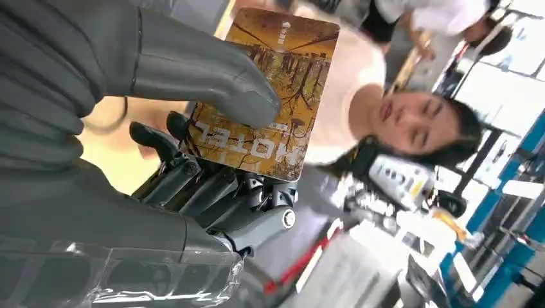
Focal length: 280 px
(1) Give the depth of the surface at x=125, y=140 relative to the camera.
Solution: ~51.2 centimeters
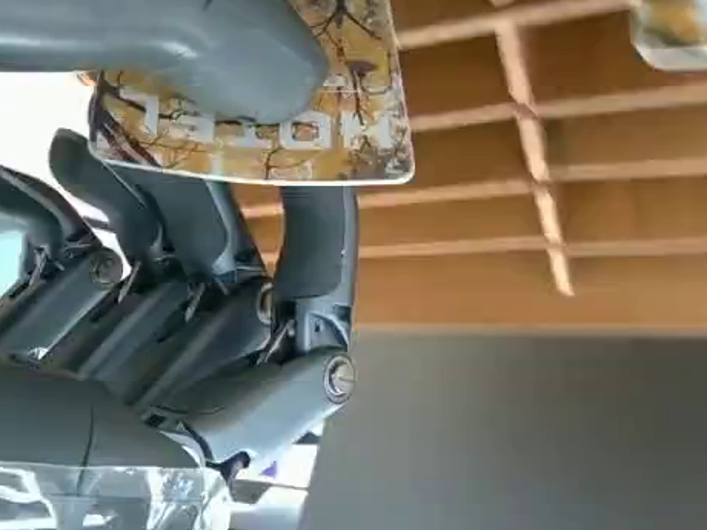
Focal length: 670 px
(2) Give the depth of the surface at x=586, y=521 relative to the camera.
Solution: ~25.4 centimeters
